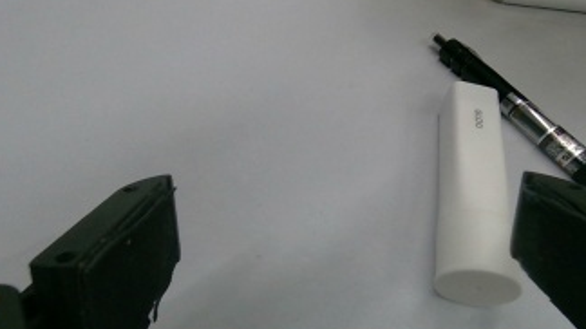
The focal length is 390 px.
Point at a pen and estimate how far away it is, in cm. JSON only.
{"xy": [579, 163], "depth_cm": 16.2}
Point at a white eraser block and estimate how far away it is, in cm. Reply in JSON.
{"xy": [474, 264], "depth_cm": 11.4}
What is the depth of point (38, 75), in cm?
17.2
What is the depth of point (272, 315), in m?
0.122
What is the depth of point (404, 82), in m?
0.193
